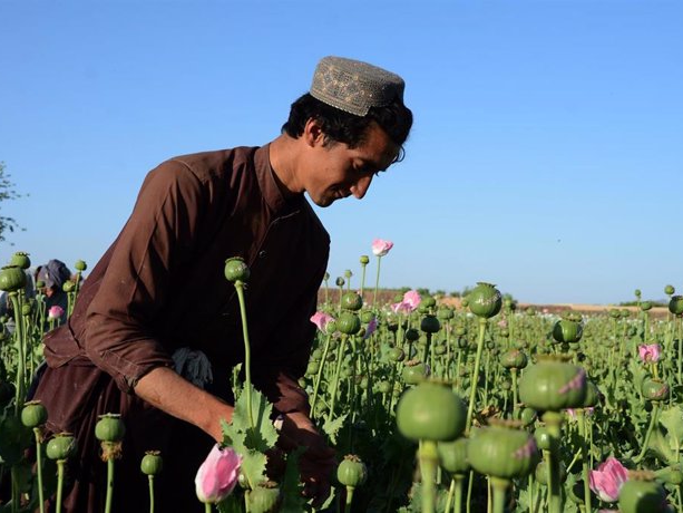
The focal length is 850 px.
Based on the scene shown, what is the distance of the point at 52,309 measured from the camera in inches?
184

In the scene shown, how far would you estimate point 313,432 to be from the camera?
7.31 ft

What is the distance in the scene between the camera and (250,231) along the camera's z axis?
2.31m

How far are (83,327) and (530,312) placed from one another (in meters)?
3.96

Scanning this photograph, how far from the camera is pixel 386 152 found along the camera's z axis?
222 centimetres

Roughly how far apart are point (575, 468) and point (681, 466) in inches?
12.8

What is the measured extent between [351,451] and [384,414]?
501 mm

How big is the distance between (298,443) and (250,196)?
0.67m

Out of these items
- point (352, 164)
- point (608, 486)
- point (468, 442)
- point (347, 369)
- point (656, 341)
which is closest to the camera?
point (468, 442)

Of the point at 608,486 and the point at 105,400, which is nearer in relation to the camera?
the point at 608,486

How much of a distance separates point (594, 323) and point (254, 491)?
9.33 metres

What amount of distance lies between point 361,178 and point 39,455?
106 centimetres

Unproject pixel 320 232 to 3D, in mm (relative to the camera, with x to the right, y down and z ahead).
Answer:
(-64, -73, 2587)

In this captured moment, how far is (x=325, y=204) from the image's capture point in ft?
7.45

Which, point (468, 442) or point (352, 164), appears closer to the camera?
point (468, 442)

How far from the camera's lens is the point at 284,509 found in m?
1.70

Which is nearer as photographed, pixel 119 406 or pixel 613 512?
pixel 613 512

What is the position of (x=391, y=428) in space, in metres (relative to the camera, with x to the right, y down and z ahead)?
(0.20, 0.68, 3.37)

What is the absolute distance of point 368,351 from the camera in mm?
4557

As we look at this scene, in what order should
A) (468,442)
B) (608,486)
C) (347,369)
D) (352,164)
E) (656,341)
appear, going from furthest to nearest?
(656,341) > (347,369) > (352,164) > (608,486) > (468,442)

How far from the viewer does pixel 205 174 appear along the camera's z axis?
219 cm

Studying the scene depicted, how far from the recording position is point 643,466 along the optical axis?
2.63 meters

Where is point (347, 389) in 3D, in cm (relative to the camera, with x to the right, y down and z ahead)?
(3, 62, 395)
